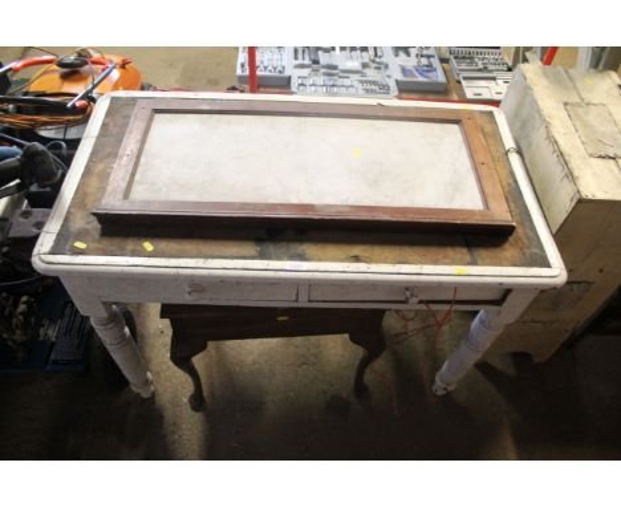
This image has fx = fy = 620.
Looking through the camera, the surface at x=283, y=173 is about 1.4 m away.
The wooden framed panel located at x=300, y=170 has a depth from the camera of 1.4 m.
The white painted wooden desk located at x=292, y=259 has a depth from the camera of 1.3 m.
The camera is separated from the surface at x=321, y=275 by 1.2 m.
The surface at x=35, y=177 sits 1.4 m from the camera.
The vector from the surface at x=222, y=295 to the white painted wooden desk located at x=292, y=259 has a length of 0.2 m.
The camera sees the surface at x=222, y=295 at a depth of 1.3 m.
